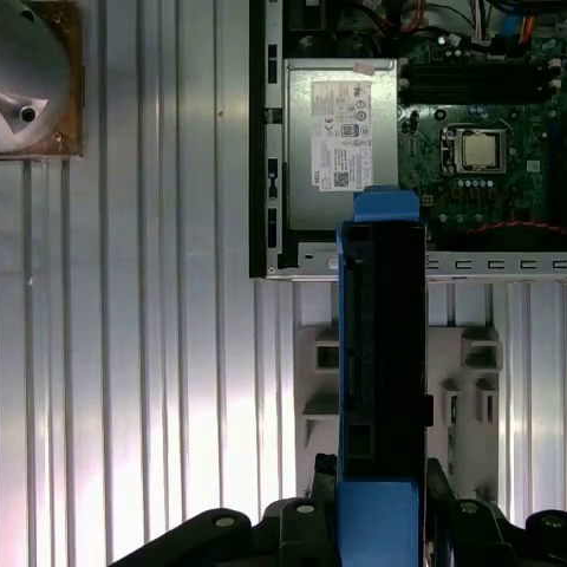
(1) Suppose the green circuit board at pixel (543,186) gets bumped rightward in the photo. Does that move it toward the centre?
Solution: no
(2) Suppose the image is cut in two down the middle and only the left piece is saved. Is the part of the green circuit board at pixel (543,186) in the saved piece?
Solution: no
